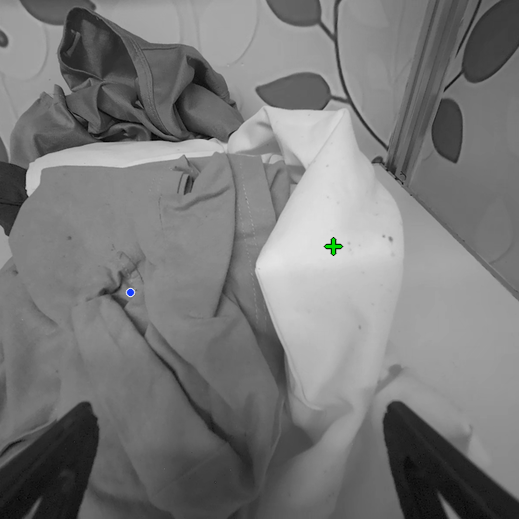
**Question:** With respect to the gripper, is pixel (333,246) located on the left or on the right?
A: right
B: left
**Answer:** A

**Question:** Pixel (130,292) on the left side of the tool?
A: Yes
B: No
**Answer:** A

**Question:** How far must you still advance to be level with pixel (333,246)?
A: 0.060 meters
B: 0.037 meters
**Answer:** A

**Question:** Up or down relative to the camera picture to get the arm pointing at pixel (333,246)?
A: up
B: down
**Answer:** A

